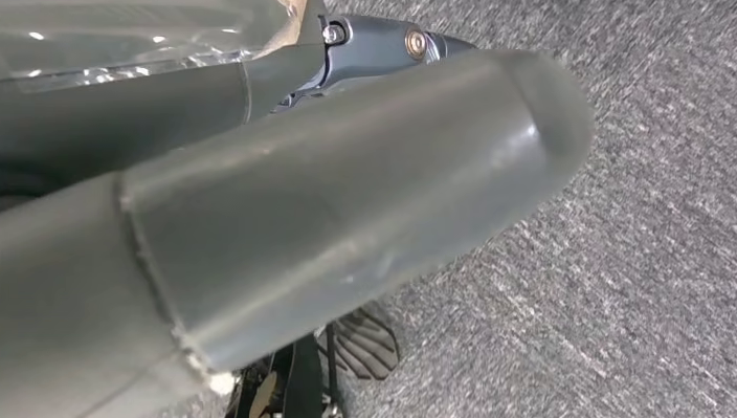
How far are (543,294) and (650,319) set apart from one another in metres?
0.13

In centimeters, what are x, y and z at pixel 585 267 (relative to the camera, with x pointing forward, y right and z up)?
(57.7, 28.4, -7.7)

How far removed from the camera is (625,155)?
1.781 feet

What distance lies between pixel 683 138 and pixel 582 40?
17.0 cm

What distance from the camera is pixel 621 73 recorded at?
532 millimetres

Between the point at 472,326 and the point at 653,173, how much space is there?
309 mm

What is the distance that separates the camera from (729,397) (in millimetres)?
540

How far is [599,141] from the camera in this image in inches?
21.71

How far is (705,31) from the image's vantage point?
497 mm

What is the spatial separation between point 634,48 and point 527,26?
0.13 metres

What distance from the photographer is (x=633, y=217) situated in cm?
54.9

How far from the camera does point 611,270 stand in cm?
56.6

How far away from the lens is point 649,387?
1.870 feet

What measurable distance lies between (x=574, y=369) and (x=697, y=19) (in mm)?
461

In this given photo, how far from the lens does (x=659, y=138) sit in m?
0.53

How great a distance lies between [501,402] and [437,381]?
96 mm

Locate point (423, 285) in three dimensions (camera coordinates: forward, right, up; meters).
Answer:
(0.653, 0.080, -0.110)

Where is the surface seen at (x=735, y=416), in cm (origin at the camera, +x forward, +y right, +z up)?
(54.1, 46.1, -26.1)
